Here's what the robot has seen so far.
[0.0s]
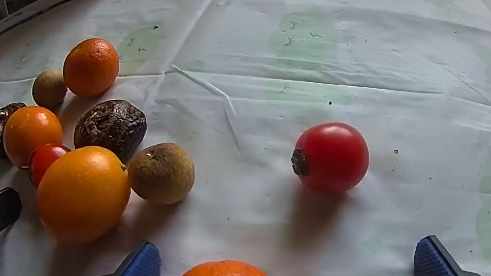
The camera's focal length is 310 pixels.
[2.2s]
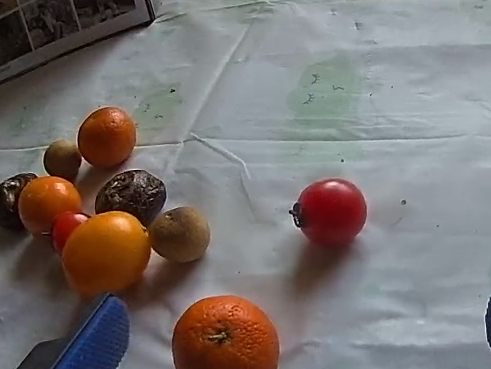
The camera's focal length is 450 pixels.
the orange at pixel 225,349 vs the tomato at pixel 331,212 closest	orange
